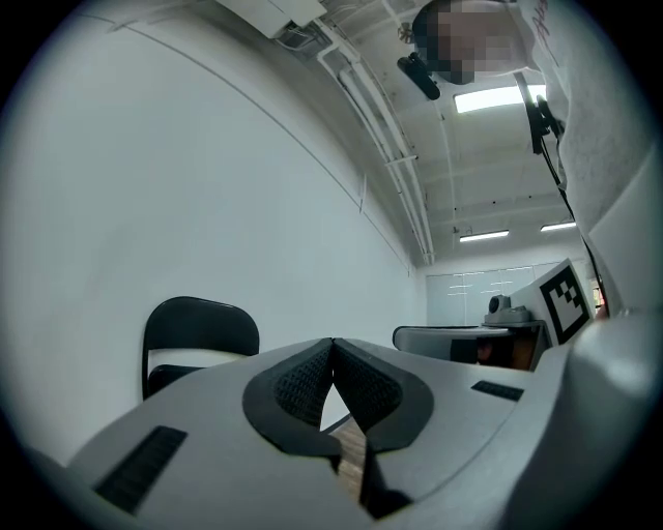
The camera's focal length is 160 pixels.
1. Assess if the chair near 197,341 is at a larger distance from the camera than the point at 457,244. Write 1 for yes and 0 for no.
0
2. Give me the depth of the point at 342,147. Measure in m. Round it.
About 1.42 m.
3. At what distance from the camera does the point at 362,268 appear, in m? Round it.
About 1.39 m.
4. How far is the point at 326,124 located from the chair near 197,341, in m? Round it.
About 1.86 m.
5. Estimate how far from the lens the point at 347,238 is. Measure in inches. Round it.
About 49 in.
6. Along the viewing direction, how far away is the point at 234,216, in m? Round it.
About 0.57 m.
